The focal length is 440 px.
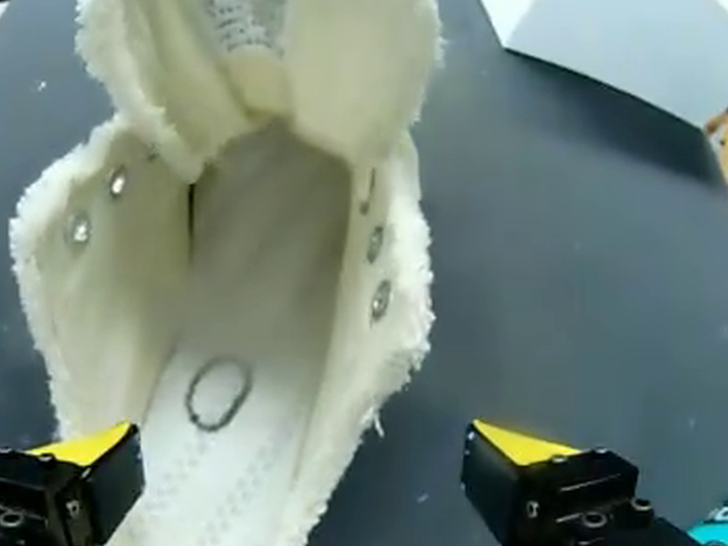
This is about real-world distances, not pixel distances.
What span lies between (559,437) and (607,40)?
29.3 centimetres

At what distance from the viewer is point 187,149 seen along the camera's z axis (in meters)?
0.113

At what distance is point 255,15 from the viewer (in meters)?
0.104

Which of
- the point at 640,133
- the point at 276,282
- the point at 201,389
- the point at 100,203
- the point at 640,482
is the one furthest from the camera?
the point at 640,133

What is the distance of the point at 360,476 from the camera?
17.0cm

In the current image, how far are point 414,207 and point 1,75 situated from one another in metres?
0.272

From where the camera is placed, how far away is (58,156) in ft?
0.584

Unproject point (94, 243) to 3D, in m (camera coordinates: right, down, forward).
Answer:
(-0.069, -0.008, 0.097)

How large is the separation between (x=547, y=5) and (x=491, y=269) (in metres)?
0.202

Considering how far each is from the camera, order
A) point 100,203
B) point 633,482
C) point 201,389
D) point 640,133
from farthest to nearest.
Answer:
point 640,133, point 201,389, point 100,203, point 633,482

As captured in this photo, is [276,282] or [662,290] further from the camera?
[662,290]

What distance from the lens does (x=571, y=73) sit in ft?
1.016

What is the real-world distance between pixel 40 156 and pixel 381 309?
0.648ft

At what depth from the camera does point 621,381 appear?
0.729ft

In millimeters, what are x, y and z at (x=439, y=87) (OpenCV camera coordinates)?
(50, -116, 256)

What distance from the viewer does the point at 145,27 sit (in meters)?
0.084

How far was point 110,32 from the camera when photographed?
0.241 ft

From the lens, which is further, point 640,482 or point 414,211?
point 640,482

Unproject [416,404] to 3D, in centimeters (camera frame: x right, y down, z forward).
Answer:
(2.4, 5.8, 18.7)

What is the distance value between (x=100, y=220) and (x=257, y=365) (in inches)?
3.52

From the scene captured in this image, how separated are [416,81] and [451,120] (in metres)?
0.161

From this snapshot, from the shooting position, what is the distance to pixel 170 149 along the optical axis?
107 millimetres

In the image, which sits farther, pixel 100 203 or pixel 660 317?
pixel 660 317
